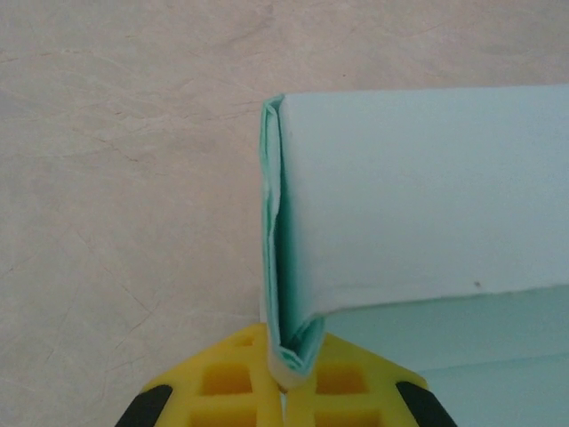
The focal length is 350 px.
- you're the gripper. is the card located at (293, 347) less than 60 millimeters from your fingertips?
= Yes
